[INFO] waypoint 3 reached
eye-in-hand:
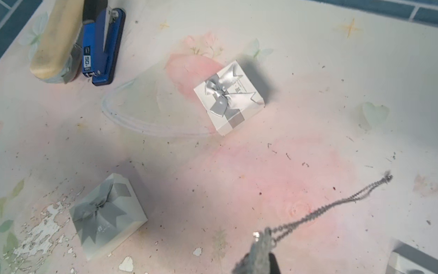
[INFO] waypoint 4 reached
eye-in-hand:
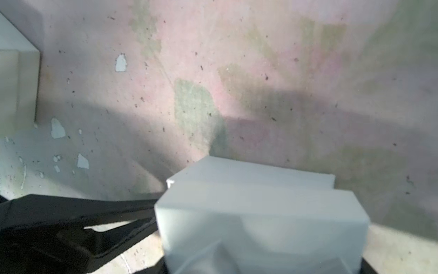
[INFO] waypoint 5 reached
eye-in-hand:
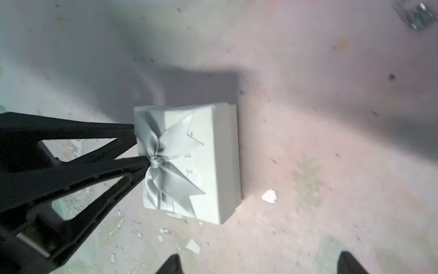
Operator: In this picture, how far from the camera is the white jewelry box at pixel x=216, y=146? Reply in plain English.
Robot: The camera is 0.154 metres from the white jewelry box at pixel x=216, y=146.
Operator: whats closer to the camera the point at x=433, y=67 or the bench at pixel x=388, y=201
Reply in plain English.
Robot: The point at x=433, y=67 is nearer.
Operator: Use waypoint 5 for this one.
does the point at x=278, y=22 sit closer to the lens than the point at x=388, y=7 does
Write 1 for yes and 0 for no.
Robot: 0
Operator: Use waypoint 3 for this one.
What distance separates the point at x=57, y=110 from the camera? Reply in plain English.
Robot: Roughly 0.470 metres.
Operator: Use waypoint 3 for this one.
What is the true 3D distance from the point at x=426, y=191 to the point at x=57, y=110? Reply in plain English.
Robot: About 0.584 metres apart.
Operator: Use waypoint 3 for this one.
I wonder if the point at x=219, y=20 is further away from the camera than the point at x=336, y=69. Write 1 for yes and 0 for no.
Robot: 1
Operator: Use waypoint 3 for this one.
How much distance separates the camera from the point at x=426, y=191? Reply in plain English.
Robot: 0.252 metres or so.
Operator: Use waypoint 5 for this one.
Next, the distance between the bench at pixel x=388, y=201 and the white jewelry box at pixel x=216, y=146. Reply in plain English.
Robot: Around 0.108 metres.
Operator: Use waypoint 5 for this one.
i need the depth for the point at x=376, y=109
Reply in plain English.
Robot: 0.124 metres.
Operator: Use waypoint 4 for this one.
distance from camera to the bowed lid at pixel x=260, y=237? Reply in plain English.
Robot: The camera is 0.071 metres from the bowed lid at pixel x=260, y=237.
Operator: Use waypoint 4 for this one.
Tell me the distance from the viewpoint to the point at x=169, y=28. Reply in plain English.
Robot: 0.135 metres from the camera.
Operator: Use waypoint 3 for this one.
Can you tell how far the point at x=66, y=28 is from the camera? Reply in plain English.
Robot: About 0.454 metres.
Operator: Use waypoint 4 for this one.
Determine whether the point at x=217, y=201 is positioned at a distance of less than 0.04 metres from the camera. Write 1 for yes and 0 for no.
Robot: 0
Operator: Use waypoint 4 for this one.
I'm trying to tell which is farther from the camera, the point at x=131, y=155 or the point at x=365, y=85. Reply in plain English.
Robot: The point at x=131, y=155, I'd say.
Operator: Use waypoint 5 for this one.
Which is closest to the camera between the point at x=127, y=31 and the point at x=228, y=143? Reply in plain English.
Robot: The point at x=228, y=143 is nearer.
